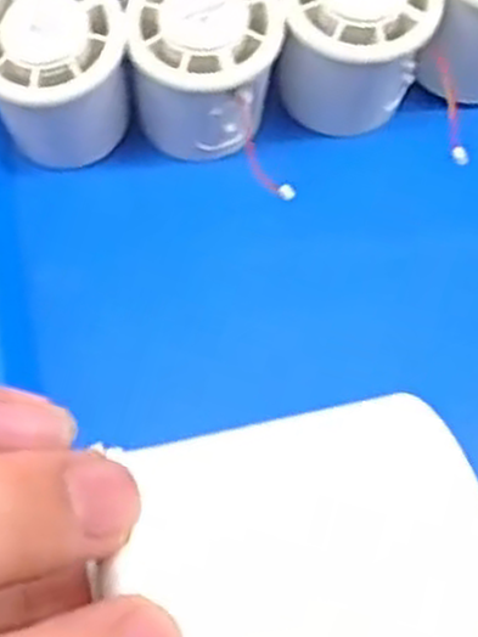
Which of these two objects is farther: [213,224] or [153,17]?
[213,224]

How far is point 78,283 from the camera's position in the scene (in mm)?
383

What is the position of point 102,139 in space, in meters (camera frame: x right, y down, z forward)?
(-0.055, -0.071, 0.387)

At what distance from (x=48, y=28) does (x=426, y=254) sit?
0.17 metres

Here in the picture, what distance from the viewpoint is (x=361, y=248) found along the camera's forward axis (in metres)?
0.40

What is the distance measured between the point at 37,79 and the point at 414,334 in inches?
6.90

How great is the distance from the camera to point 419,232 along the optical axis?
0.40m

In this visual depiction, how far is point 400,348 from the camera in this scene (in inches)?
15.50

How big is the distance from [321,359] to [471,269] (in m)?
0.07

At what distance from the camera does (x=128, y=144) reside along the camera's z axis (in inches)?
15.74

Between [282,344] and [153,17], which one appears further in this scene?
[282,344]

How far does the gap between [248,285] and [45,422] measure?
0.905ft

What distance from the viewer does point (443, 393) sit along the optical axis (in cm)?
38.7

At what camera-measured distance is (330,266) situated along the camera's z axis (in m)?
0.40

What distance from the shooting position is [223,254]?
404 mm

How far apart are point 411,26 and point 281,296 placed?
4.44 inches

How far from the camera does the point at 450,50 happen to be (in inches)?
14.78

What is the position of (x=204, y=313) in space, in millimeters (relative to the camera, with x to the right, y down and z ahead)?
(-14, -2, 398)

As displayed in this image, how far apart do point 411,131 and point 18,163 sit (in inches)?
6.21

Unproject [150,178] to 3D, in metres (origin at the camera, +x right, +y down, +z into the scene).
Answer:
(-0.037, -0.058, 0.402)
